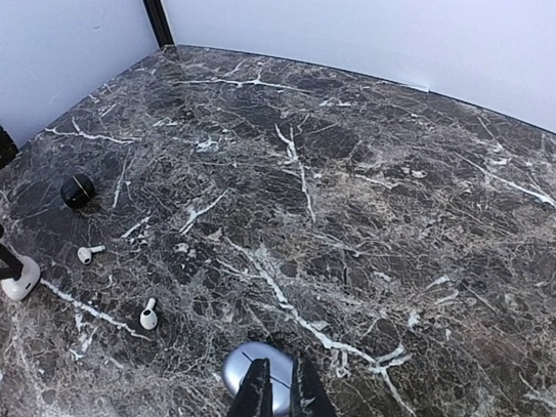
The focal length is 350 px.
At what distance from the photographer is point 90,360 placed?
0.876 ft

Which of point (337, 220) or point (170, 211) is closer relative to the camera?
point (337, 220)

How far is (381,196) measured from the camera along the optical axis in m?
0.342

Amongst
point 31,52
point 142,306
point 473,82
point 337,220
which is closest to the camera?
point 142,306

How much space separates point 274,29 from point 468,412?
620mm

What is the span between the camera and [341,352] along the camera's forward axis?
0.248m

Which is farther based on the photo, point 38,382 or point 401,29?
point 401,29

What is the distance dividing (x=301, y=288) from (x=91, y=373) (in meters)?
0.204

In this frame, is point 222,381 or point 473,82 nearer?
point 222,381

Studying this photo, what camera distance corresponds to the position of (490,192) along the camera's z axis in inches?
12.64

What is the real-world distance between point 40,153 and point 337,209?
523 millimetres

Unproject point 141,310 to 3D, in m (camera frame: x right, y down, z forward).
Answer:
(-0.124, 0.094, 0.296)

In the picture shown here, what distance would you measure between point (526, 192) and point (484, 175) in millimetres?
52

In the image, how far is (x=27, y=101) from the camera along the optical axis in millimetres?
570

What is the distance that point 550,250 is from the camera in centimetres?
26.3

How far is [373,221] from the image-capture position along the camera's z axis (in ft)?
1.063

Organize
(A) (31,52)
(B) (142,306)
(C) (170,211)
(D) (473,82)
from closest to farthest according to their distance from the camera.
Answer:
(B) (142,306)
(C) (170,211)
(D) (473,82)
(A) (31,52)

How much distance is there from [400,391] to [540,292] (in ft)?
0.500

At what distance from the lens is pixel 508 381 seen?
0.203m

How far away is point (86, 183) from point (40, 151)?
232 mm

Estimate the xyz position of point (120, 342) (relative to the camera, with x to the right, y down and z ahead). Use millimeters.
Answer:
(-140, 121, 277)

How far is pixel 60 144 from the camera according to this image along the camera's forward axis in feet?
1.721

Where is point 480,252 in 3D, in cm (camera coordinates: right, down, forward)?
(18.3, 4.1, 28.0)
